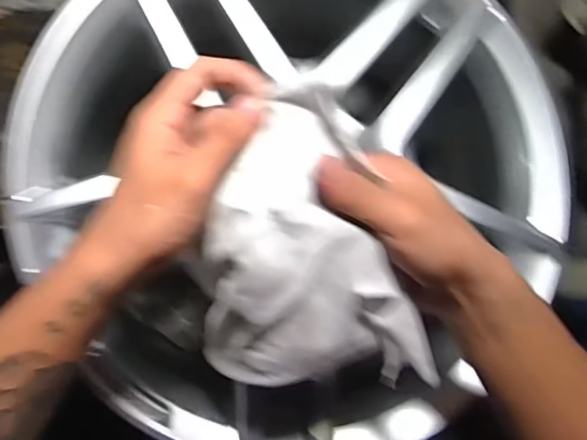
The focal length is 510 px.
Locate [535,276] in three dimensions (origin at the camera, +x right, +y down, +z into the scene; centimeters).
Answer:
(22.8, 5.2, 50.6)

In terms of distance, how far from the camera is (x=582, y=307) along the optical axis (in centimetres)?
77.5

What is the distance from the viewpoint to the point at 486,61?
52.1 cm

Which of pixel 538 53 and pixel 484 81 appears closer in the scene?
pixel 484 81

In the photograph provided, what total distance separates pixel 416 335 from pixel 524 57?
315 mm

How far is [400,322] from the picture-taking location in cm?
33.4

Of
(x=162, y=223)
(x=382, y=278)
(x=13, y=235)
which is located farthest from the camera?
(x=13, y=235)

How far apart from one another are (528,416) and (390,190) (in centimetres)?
17.9

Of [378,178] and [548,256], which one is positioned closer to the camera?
[378,178]

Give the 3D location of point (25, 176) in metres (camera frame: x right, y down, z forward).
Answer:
(-0.235, -0.038, 0.428)

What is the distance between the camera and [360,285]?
32.1 centimetres

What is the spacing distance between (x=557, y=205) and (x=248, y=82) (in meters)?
0.346

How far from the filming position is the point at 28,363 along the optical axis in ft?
0.907

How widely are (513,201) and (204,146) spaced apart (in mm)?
373

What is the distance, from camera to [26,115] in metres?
0.424

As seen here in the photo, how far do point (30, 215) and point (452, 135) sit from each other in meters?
0.487

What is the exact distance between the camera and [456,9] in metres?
0.502

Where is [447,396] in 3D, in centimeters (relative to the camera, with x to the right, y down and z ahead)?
(14.2, 16.4, 49.7)

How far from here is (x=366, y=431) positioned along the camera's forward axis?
48.9cm

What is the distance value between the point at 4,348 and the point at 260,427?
0.845ft

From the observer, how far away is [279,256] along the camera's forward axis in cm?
30.8

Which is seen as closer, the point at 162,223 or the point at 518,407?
the point at 162,223

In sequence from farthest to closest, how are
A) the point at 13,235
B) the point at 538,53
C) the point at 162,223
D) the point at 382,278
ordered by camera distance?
the point at 538,53 → the point at 13,235 → the point at 382,278 → the point at 162,223
